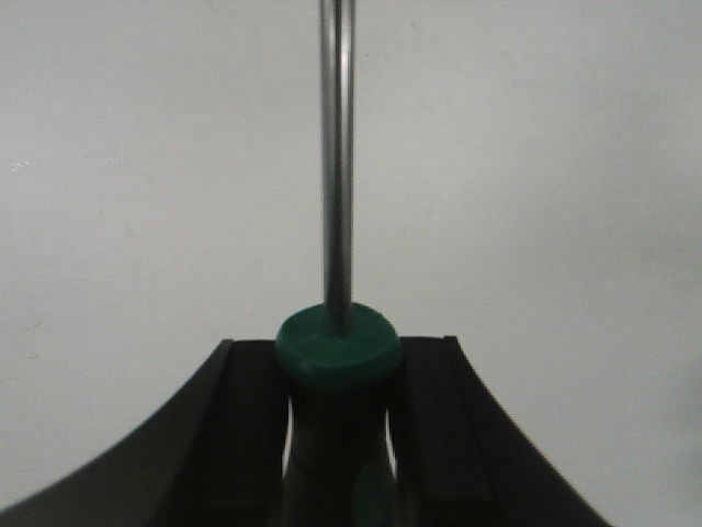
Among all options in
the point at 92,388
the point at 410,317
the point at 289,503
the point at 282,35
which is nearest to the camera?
the point at 289,503

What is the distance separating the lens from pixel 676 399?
0.37m

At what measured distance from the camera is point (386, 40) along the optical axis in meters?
0.42

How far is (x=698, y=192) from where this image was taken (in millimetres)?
437

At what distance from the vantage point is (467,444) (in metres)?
0.08

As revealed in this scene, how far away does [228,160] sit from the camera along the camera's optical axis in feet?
1.16

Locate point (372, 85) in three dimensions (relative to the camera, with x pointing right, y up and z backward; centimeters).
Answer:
(2.6, 11.3, -39.9)

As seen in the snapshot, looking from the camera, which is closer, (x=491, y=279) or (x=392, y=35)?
(x=491, y=279)

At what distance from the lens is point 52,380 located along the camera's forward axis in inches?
11.30

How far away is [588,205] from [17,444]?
394 millimetres

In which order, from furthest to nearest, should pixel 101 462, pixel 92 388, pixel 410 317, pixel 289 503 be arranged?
pixel 410 317 → pixel 92 388 → pixel 289 503 → pixel 101 462

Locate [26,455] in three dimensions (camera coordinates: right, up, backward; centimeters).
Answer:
(-15.5, -10.8, -27.3)

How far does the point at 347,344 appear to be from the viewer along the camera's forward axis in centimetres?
10.8

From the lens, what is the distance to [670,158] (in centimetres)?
44.2

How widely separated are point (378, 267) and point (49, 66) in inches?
9.63

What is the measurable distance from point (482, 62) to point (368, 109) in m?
0.11

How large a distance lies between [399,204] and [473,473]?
304 mm

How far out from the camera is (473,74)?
42.5 cm

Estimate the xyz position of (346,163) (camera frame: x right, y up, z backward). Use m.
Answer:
(0.002, 0.015, -0.109)

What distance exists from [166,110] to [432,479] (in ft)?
1.08

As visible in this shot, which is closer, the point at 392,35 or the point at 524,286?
the point at 524,286

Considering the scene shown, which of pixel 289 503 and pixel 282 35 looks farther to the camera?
pixel 282 35

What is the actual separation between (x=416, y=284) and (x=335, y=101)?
262 mm
